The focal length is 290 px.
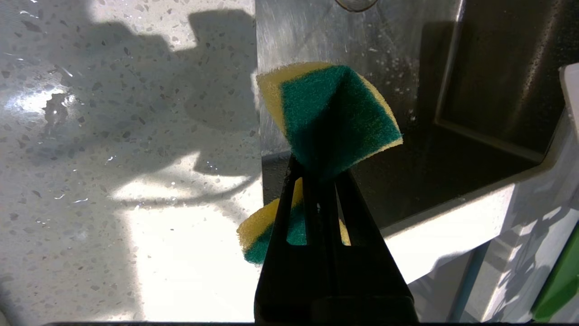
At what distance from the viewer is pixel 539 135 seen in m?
0.466

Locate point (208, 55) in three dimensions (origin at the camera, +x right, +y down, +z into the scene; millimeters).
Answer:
(-43, -60, 158)

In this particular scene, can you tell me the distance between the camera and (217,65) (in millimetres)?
162

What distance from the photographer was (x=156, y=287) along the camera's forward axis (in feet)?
0.652

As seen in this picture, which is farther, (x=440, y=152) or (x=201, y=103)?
(x=440, y=152)

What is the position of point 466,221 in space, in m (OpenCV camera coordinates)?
(0.237, 0.073, 0.390)

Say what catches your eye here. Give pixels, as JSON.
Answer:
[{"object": "yellow-and-green sponge", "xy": [330, 113]}]

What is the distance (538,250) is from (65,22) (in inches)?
32.39

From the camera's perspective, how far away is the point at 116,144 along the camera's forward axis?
6.07 inches

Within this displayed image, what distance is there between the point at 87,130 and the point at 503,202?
1.646ft

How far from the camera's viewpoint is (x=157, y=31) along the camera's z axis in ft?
0.469

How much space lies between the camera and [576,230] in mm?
677

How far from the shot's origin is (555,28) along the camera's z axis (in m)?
0.423

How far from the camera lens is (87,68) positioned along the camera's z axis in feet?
0.445

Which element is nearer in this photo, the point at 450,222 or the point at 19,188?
the point at 19,188

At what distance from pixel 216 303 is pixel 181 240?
68mm

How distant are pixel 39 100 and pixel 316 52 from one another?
14.25 inches

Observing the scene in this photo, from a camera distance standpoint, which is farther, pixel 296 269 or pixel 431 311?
pixel 431 311
